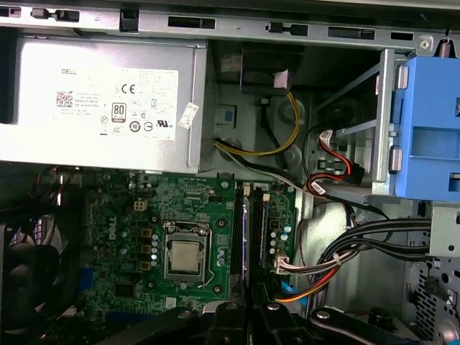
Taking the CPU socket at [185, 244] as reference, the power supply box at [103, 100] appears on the left side in the photo.
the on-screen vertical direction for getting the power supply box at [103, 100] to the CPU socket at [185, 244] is down
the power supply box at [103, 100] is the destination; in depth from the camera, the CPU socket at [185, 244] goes closer
